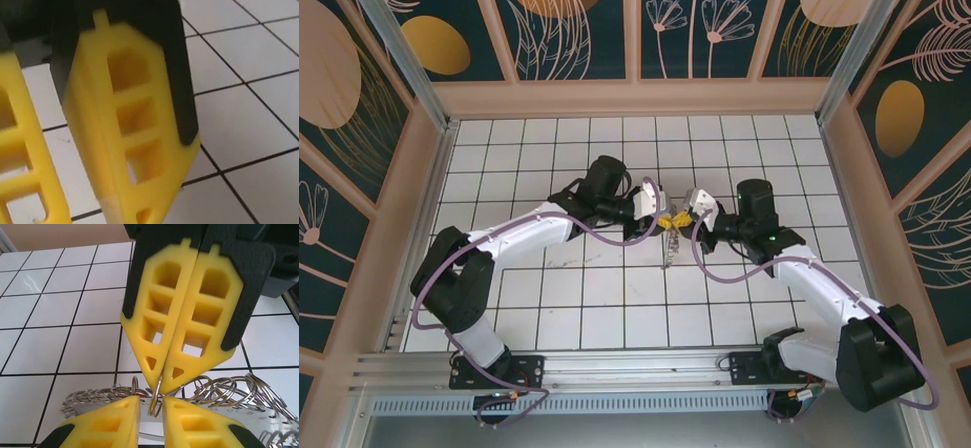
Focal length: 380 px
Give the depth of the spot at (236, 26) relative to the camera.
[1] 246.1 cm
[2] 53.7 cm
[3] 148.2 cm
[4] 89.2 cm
2
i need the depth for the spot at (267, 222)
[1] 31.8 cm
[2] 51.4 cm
1
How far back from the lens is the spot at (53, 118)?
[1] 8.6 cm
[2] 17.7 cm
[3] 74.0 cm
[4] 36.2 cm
4
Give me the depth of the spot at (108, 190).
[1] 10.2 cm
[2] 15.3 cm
1
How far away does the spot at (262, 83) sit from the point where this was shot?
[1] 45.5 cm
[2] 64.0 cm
1
